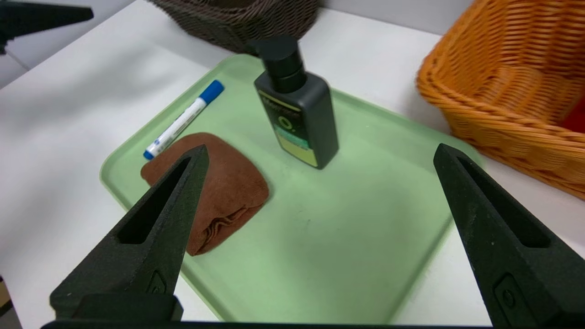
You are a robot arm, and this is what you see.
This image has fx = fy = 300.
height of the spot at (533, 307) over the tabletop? approximately 19.1 centimetres
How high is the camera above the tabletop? approximately 27.0 centimetres
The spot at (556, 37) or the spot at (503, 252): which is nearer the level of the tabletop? the spot at (556, 37)
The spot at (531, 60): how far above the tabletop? approximately 1.8 centimetres
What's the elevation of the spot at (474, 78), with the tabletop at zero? approximately 2.5 centimetres
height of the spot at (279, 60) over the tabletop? approximately 13.9 centimetres
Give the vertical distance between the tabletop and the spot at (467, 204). approximately 17.7 centimetres
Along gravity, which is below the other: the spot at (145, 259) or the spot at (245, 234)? the spot at (245, 234)
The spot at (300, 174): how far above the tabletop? approximately 0.0 centimetres
